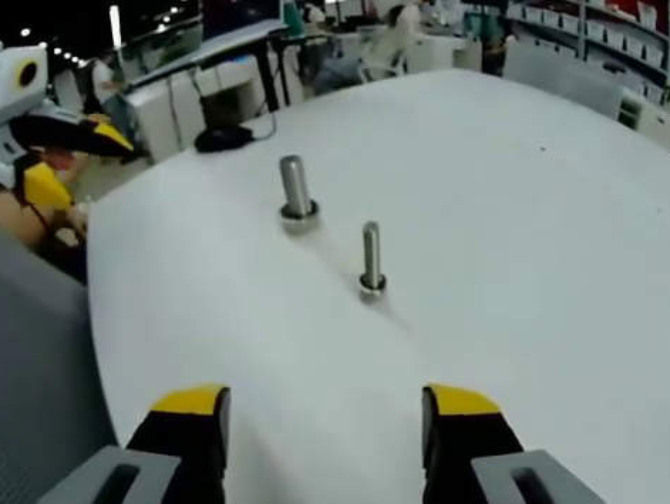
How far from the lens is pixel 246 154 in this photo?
425 millimetres

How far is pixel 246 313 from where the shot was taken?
0.686ft

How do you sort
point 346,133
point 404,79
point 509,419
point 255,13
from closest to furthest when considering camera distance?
point 509,419, point 346,133, point 255,13, point 404,79

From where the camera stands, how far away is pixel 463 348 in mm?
171

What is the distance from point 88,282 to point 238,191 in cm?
21.1

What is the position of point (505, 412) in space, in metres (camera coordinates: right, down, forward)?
(0.100, 0.091, 0.135)

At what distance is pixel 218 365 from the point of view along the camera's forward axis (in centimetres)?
17.9

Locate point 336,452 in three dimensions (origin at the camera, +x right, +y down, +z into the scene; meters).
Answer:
(0.002, 0.105, 0.134)

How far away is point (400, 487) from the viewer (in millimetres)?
116

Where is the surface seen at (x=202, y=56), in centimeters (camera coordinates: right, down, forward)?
(-23.0, -35.3, 41.8)

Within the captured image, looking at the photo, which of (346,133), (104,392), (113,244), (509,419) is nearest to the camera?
(509,419)

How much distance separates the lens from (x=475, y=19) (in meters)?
2.231

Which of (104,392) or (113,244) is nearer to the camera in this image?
(104,392)

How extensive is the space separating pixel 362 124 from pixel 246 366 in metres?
0.415

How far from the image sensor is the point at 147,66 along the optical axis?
3294 mm

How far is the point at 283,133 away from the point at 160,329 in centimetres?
37.9

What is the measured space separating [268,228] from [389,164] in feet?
0.549

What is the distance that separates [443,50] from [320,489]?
331.1 centimetres

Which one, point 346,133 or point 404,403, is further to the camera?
point 346,133

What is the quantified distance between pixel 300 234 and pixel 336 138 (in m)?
0.222

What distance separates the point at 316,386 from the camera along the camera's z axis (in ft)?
0.540

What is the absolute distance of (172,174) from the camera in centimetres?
41.9
